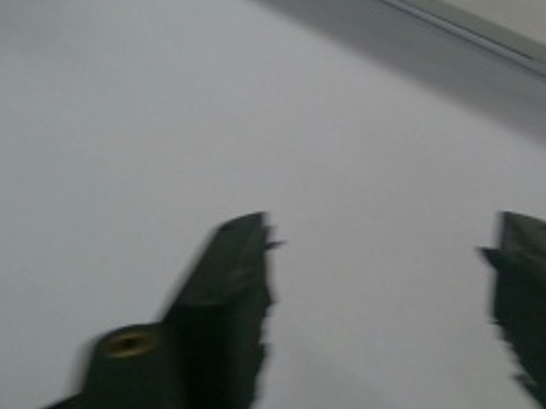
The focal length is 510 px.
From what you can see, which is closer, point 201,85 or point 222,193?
point 222,193

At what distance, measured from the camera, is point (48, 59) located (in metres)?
0.29

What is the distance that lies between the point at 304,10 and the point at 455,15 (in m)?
0.08

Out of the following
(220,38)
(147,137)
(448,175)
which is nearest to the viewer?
(448,175)

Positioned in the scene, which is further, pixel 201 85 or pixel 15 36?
pixel 15 36

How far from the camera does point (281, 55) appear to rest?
0.27m

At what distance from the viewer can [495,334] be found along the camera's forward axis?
167 millimetres

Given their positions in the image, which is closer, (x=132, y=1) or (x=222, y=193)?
(x=222, y=193)

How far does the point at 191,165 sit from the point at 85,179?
47 millimetres

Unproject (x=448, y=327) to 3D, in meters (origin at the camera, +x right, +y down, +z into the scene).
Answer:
(0.061, 0.043, 0.171)

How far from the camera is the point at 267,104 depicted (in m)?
0.25

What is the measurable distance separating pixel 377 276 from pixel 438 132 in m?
0.08

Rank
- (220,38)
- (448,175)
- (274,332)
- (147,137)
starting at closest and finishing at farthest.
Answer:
(274,332), (448,175), (147,137), (220,38)

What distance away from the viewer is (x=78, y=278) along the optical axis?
0.683ft

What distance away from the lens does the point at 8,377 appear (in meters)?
0.19

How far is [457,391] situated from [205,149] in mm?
146

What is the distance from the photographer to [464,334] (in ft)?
0.55

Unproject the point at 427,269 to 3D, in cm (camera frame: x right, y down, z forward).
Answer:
(5.8, 2.4, 18.5)

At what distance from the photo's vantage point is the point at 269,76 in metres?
0.26

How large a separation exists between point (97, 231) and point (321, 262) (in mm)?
94

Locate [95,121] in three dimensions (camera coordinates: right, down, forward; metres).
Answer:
(-0.083, -0.039, 0.257)

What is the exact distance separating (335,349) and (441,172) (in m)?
0.09

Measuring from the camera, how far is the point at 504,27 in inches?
9.13
